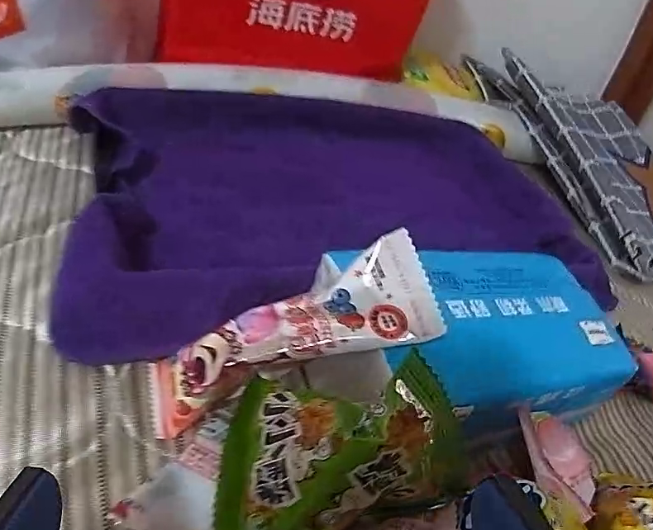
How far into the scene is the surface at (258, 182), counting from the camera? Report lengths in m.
About 0.343 m.

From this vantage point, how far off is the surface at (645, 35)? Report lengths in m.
Roughly 0.628 m from the viewpoint.

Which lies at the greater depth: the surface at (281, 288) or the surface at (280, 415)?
The surface at (281, 288), I'd say.

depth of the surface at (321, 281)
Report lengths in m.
Roughly 0.220 m.

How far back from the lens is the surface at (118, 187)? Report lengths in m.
0.279 m.

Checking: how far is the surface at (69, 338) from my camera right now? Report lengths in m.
About 0.196 m from the camera.

